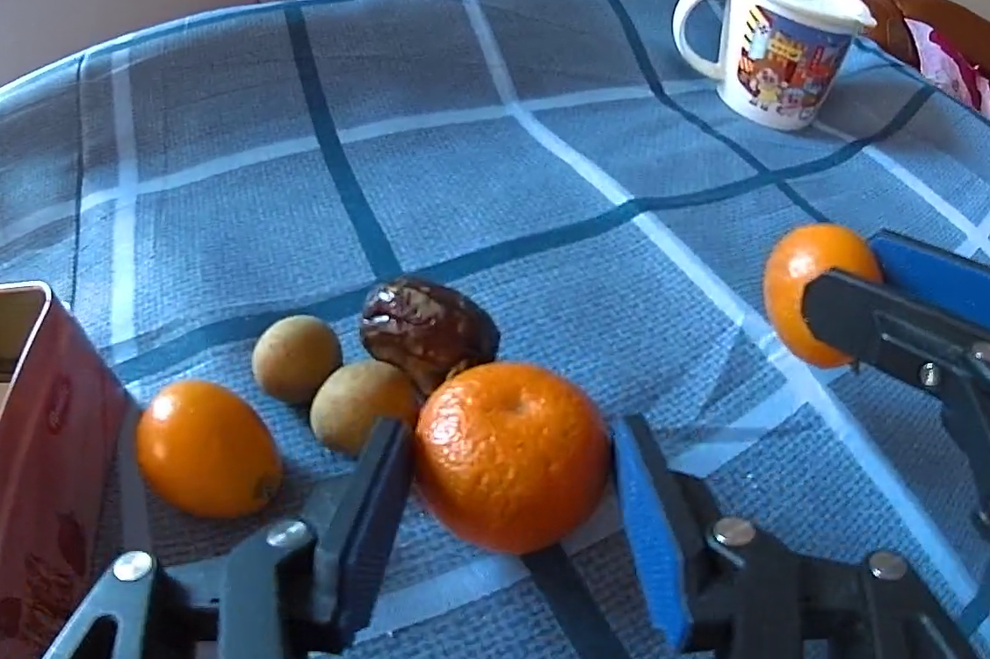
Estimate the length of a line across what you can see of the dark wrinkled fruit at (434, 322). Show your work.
Real size ≈ 2.5 cm
Edges: (400, 369), (458, 291)
Size in the image = √((458 - 400)² + (369 - 291)²) = 97 px
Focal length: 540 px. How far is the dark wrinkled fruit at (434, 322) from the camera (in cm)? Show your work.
Distance = focal length · real size / size in the image = 540 · 2.5 / 97 = 13.9 cm
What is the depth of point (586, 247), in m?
0.207
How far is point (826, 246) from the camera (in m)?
0.121
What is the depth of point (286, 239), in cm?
20.0
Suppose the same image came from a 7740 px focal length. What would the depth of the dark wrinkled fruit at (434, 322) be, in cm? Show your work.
Distance = focal length · real size / size in the image = 7740 · 2.5 / 97 = 199.5 cm
